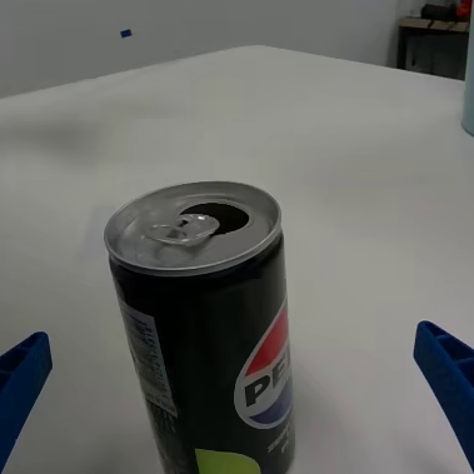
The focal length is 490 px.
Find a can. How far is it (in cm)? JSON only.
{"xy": [203, 297], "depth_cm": 12.7}
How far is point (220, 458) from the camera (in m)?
0.155
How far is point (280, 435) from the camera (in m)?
0.164
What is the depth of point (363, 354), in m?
0.228
